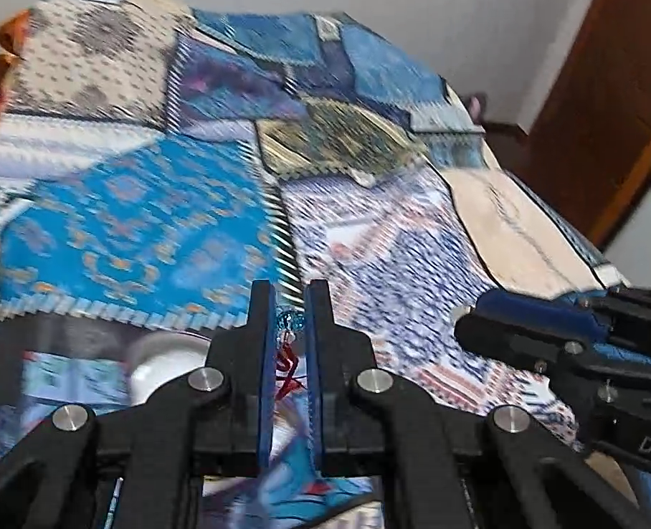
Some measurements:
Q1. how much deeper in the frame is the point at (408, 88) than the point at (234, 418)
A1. 694 millimetres

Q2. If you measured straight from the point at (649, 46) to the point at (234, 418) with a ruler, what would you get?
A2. 2105 millimetres

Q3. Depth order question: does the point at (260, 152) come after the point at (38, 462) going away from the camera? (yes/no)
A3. yes

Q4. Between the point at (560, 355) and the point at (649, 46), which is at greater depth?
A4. the point at (649, 46)

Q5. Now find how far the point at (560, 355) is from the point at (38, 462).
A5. 148 millimetres

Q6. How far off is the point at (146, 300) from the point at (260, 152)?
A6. 247 millimetres

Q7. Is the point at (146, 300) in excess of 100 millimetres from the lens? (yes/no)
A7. yes

